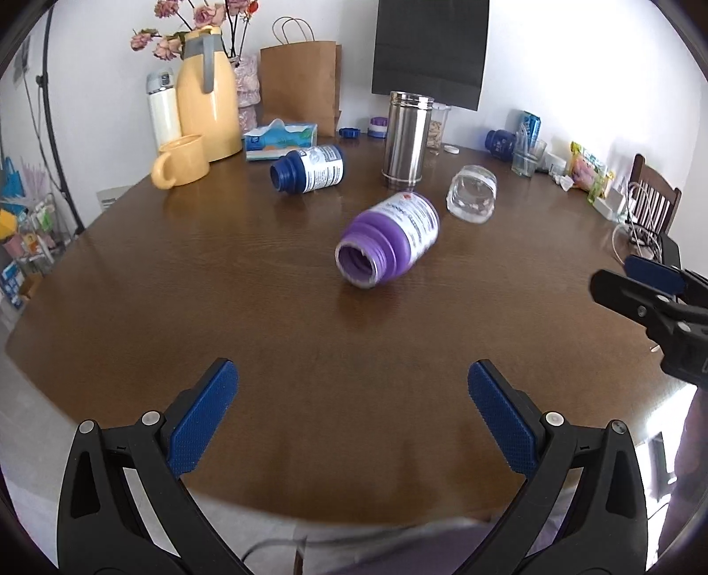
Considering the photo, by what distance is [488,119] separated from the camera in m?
0.585

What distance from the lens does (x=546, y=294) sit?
0.833ft

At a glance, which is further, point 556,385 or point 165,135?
point 165,135

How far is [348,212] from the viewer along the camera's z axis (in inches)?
13.35

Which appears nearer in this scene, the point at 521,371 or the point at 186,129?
the point at 521,371

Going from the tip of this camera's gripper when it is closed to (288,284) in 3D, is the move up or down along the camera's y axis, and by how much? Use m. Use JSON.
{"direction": "up", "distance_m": 0.033}

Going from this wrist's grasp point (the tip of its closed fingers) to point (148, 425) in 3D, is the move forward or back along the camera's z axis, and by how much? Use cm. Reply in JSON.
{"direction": "back", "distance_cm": 7.7}

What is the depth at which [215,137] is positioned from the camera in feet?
1.356

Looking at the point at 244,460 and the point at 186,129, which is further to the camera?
the point at 186,129

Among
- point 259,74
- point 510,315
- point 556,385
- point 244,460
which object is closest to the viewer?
point 244,460

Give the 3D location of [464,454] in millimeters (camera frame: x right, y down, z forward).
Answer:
(73, 112, 142)

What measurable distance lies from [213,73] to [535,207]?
2.072 ft

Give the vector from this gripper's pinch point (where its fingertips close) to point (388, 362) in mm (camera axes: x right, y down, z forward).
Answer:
(27, 24, 63)

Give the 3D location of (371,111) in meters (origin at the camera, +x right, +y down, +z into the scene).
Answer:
(0.052, -0.453, 0.615)

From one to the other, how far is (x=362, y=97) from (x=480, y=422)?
728 mm

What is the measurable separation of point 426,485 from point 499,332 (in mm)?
147

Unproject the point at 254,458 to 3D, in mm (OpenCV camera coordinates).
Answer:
(-61, 109, 135)

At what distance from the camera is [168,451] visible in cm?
5.0

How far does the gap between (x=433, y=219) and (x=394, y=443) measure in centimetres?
19.4

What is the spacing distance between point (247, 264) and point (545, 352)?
0.303m

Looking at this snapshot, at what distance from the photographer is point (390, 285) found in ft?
0.820

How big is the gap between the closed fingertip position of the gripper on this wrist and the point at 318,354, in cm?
7.2

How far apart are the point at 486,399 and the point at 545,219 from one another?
46.4 centimetres

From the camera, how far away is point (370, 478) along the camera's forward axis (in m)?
0.132

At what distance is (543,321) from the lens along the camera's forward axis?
0.227 metres

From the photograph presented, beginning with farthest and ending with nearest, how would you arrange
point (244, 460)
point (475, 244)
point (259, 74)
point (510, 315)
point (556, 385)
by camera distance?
point (259, 74), point (475, 244), point (510, 315), point (556, 385), point (244, 460)

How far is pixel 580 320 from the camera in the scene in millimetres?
228
